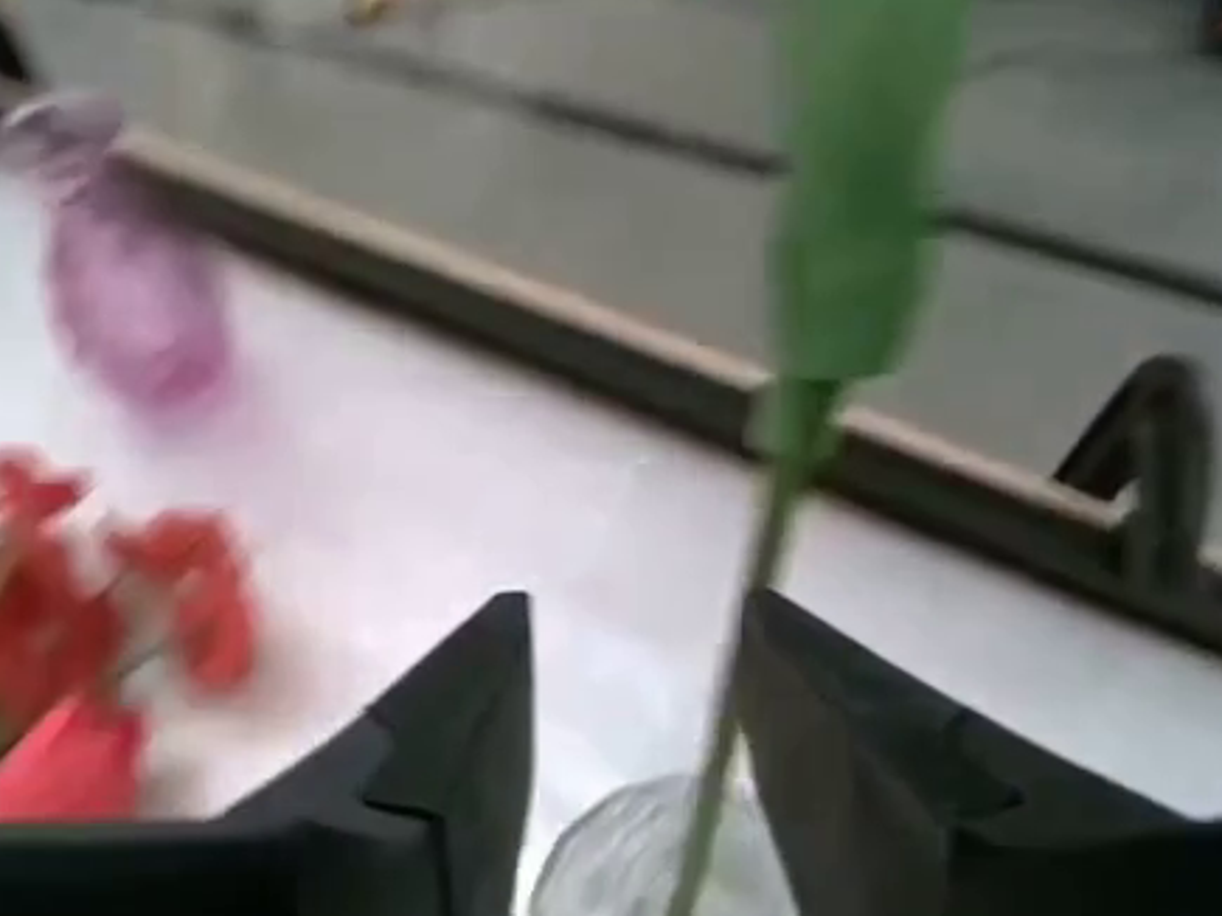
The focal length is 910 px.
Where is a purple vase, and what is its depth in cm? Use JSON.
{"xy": [130, 273], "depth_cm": 31.5}
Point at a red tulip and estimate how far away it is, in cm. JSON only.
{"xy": [68, 771], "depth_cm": 23.7}
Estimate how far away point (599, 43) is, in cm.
197.2
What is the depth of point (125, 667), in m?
0.278
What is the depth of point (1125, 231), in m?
1.644
